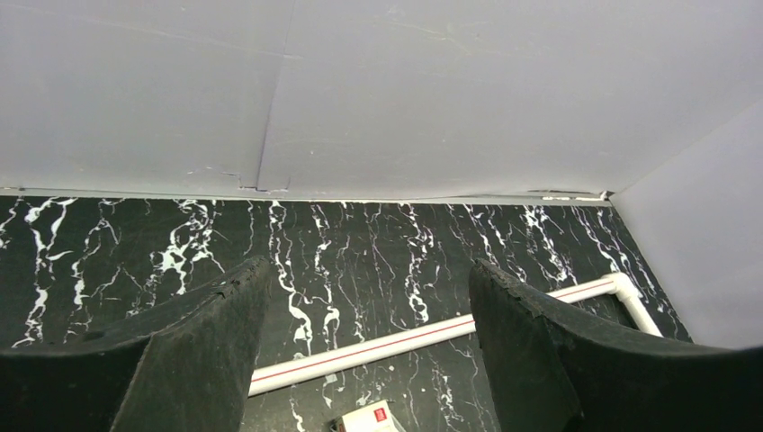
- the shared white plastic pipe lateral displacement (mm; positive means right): -107
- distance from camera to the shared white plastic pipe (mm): 421
